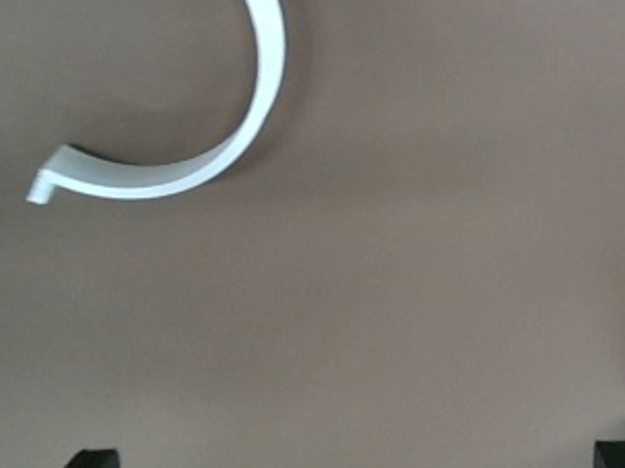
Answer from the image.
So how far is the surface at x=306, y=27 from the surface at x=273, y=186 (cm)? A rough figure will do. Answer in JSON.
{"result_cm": 9}
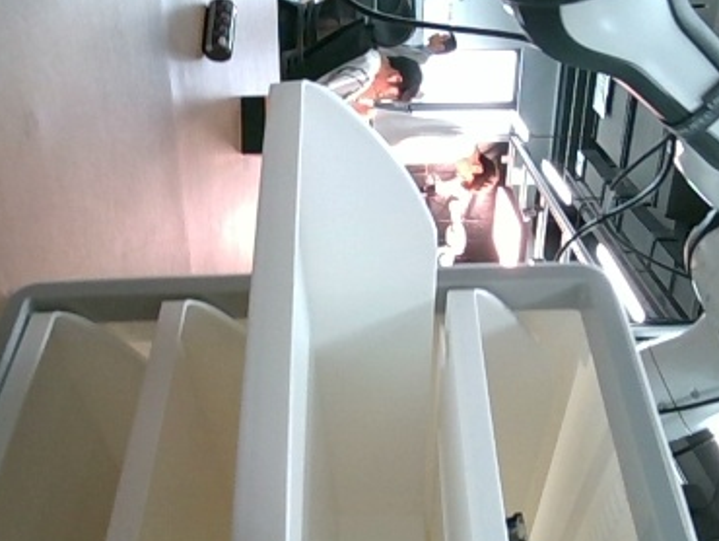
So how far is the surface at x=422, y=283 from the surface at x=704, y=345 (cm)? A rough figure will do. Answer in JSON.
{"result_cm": 57}
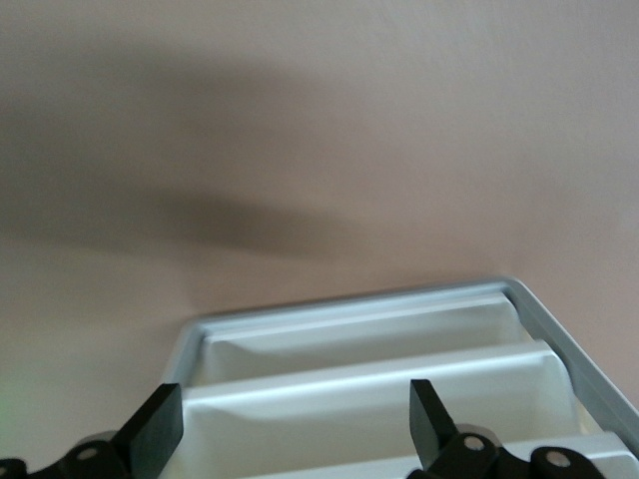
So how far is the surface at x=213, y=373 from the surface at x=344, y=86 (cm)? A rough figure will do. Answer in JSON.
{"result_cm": 24}
